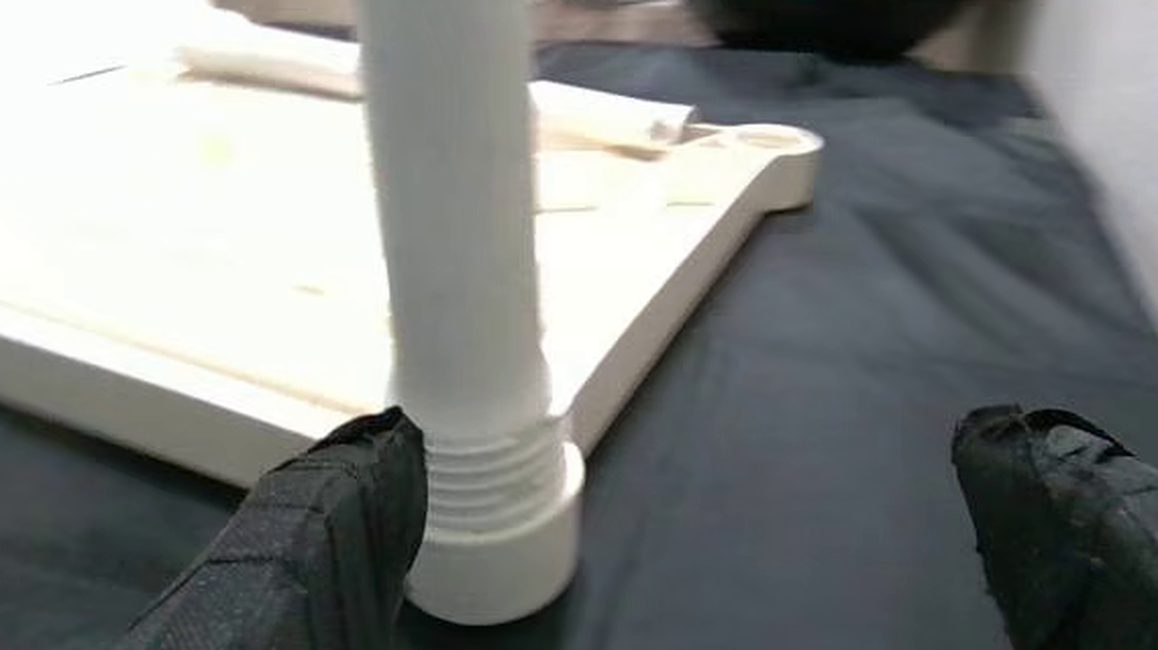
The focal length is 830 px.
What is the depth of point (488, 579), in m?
0.220
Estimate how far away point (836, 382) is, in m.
0.342
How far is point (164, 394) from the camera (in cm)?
26.7
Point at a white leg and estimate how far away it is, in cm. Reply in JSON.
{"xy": [510, 528], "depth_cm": 21.8}
